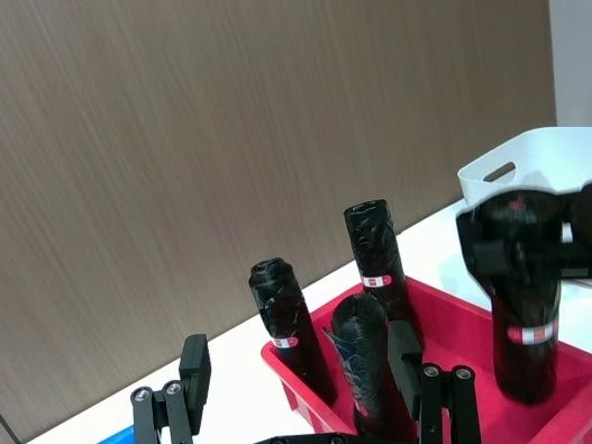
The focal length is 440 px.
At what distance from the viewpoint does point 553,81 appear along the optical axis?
845 millimetres

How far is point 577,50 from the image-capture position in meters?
0.785

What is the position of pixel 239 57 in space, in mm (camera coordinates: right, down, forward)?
(-72, -209, 550)

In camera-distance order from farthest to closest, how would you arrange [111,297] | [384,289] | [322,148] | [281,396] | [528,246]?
[322,148] > [111,297] > [281,396] > [384,289] > [528,246]

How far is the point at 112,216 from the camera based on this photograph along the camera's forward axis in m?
0.516

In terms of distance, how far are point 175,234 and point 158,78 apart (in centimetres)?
19.2

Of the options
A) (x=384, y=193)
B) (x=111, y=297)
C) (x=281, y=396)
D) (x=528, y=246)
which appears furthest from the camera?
(x=384, y=193)

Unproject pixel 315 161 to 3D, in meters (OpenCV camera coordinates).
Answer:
(0.027, -0.087, 0.631)

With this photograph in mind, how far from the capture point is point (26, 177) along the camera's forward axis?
0.466 m

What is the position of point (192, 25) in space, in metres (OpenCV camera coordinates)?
(-0.124, -0.237, 0.515)

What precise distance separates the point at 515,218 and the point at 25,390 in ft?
1.780

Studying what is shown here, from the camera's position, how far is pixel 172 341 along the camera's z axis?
0.582 meters

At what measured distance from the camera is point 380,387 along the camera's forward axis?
0.977 feet

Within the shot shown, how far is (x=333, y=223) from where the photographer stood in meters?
0.667

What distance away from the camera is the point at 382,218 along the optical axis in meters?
0.441

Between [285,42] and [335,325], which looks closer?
[335,325]

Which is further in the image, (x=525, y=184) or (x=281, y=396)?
(x=525, y=184)

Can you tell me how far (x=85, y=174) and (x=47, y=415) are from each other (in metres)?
0.291

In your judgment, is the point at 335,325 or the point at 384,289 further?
the point at 384,289

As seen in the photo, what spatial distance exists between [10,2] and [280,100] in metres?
0.321

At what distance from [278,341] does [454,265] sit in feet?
1.040

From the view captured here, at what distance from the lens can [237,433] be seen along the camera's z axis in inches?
17.72

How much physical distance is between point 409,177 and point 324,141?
0.175 meters
